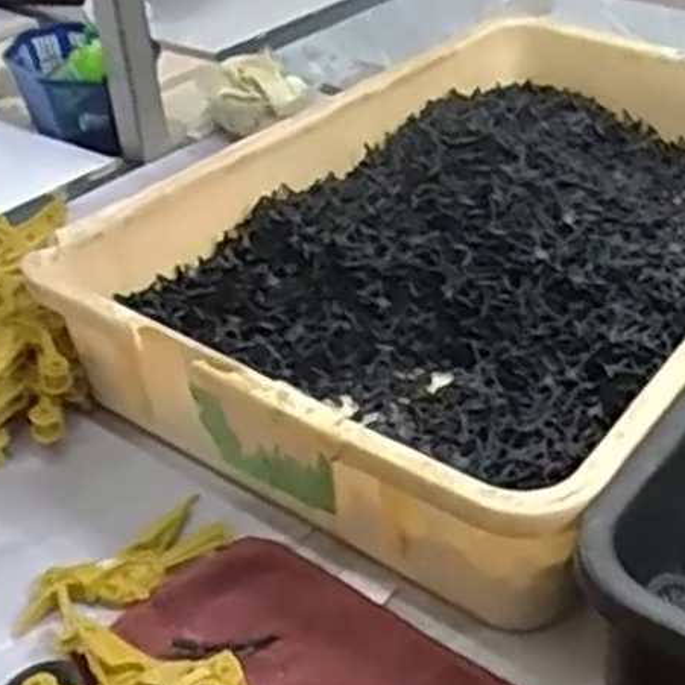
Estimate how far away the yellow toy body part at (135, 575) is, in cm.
50.9
